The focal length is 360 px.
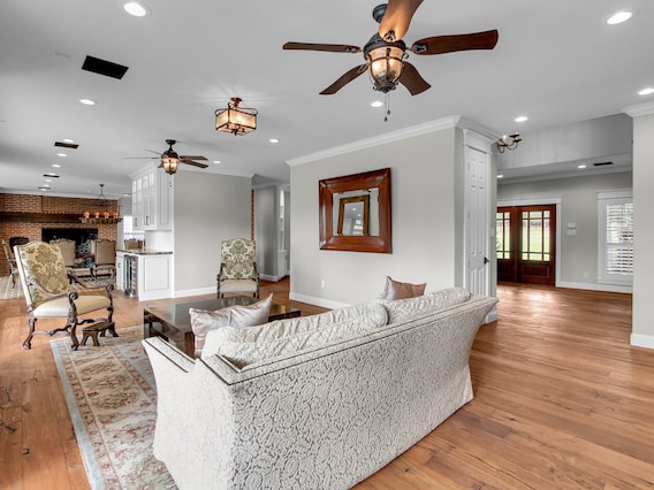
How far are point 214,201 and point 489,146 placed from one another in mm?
5036

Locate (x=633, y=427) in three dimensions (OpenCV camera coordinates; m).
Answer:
(1.91, 1.14, 2.27)

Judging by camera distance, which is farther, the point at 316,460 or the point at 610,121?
the point at 610,121

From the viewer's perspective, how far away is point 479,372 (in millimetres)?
3121

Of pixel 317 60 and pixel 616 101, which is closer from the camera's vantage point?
pixel 317 60

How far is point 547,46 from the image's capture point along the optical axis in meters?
2.61

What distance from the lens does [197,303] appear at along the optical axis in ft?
12.3

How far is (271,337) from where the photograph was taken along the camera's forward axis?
1.47 m

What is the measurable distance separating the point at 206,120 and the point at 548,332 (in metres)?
4.80

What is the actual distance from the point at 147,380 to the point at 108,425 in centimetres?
69

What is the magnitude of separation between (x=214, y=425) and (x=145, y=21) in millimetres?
2385

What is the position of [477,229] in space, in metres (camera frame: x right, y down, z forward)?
(1.92, -0.20, 4.62)

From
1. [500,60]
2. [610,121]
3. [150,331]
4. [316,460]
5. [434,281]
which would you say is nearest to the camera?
[316,460]

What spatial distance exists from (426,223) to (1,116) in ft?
16.6

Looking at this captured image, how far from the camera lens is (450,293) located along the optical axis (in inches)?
90.8

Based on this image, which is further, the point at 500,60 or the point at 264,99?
the point at 264,99

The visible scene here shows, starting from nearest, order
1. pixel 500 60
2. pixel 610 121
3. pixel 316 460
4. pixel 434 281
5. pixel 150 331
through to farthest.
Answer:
pixel 316 460, pixel 500 60, pixel 150 331, pixel 434 281, pixel 610 121

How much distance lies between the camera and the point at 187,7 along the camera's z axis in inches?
83.0

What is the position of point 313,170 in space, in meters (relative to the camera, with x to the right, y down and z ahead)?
(-0.22, -1.23, 5.93)

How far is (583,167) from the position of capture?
7.23m

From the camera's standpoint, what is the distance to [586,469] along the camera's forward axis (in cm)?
186

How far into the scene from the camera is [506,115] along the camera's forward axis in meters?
4.08

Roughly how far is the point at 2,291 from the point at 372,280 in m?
7.50
